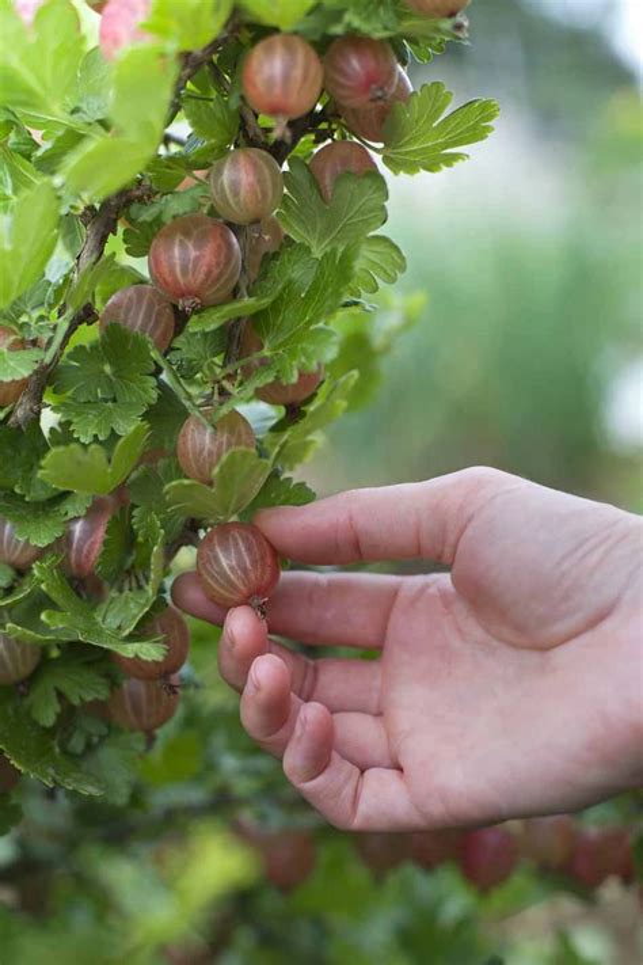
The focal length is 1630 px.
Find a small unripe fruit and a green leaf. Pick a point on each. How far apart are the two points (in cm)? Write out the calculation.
Small unripe fruit: pixel (196, 261), depth ≈ 39.5 cm
Green leaf: pixel (434, 130), depth ≈ 40.8 cm
Offset across the image ≈ 6.8 cm
Depth offset = 40.8 − 39.5 = 1.3 cm
Total distance = √(offset across the image² + depth offset²) = √(6.8² + 1.3²) = 6.9 cm
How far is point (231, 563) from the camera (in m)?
0.43
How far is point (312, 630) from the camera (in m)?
0.53
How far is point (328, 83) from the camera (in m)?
0.39
